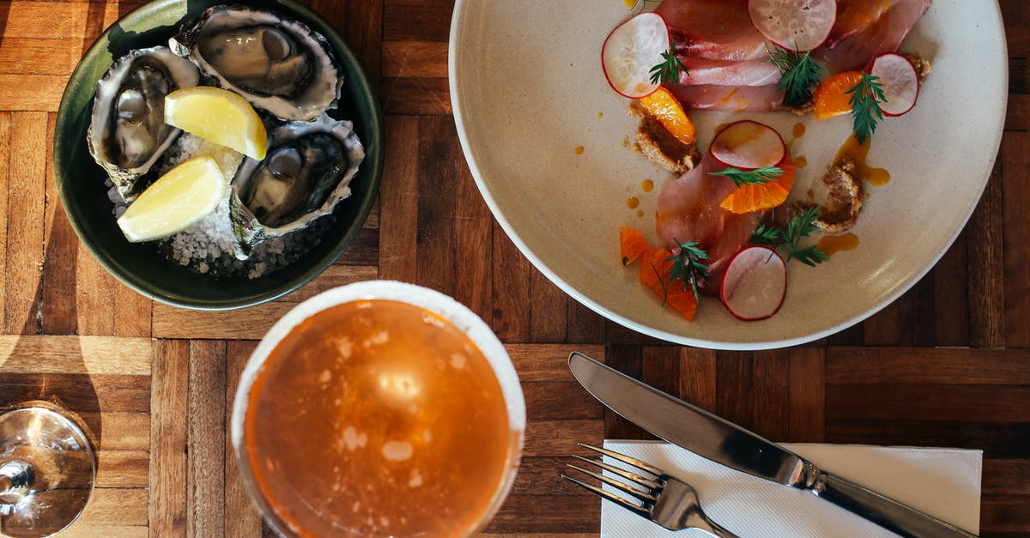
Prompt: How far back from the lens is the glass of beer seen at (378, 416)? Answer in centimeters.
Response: 38.8 centimeters

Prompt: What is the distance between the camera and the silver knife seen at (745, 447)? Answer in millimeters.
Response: 436 millimeters

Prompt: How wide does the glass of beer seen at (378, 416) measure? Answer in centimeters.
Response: 9.7 centimeters

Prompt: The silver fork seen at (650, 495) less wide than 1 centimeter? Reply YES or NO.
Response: NO

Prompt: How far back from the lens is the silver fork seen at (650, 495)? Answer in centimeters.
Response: 43.7 centimeters

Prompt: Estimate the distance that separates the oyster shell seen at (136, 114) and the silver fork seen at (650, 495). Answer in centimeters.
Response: 27.4 centimeters

